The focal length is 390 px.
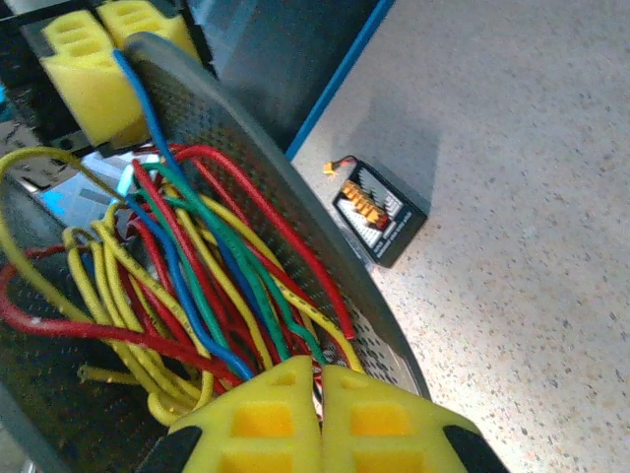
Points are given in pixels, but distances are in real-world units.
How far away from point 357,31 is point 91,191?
0.572m

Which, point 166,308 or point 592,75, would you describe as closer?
point 166,308

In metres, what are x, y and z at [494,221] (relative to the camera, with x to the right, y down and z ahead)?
(0.147, -0.016, 0.317)

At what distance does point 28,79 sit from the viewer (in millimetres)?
176

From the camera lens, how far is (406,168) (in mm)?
433

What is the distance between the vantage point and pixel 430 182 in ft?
1.290

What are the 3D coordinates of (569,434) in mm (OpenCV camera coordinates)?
(150, 114, 226)

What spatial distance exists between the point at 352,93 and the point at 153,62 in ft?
1.742

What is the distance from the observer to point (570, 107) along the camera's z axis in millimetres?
296

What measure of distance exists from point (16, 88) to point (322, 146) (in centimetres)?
48.0

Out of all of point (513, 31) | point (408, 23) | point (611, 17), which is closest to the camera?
point (611, 17)

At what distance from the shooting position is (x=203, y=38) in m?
0.214

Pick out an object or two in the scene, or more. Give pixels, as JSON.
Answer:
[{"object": "cables", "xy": [197, 266]}]

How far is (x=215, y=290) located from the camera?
0.137 metres

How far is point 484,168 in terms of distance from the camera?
1.126 feet

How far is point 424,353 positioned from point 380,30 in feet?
1.658

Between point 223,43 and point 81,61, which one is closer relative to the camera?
point 81,61

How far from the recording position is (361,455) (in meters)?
0.058
